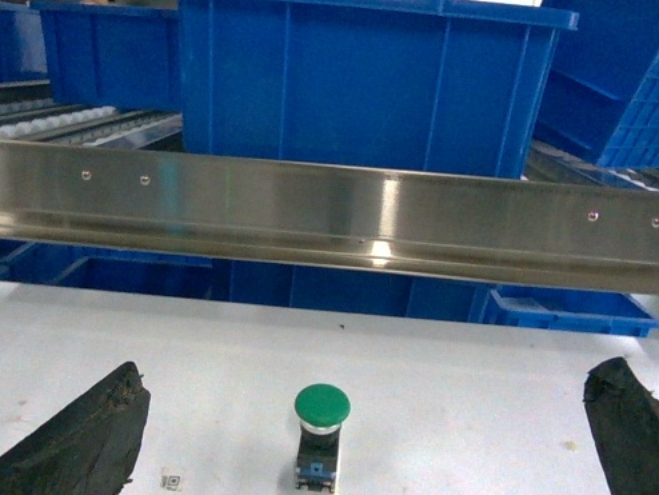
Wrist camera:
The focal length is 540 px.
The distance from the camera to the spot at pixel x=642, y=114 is 63cm.
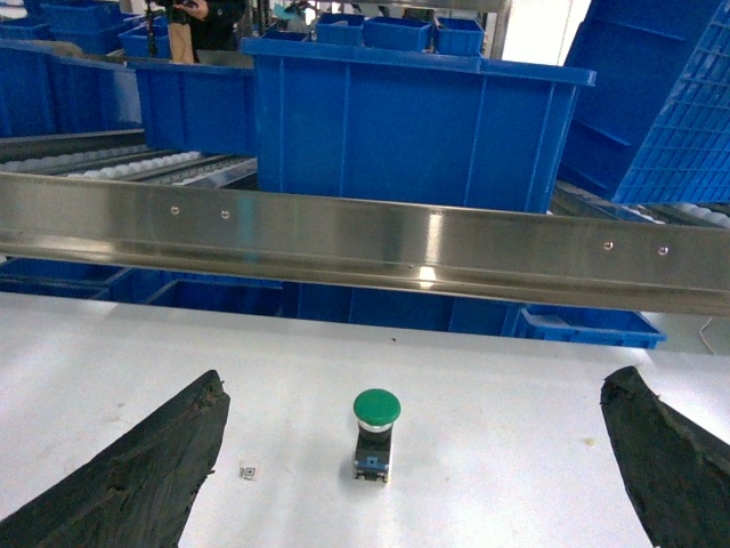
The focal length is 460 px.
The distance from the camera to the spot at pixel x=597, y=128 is 65cm.
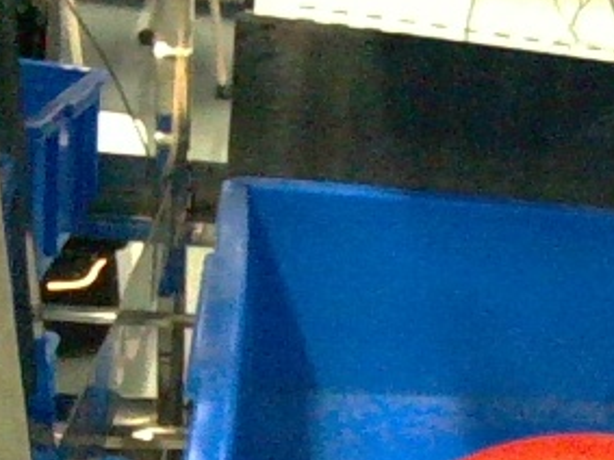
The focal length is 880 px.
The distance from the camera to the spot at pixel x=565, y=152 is 59cm.
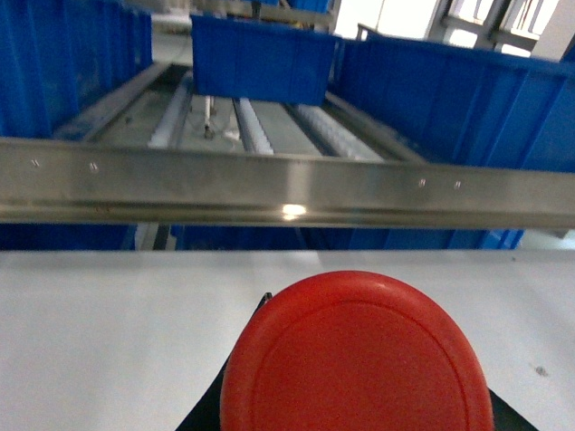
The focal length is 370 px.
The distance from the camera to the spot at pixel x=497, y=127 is 51cm.
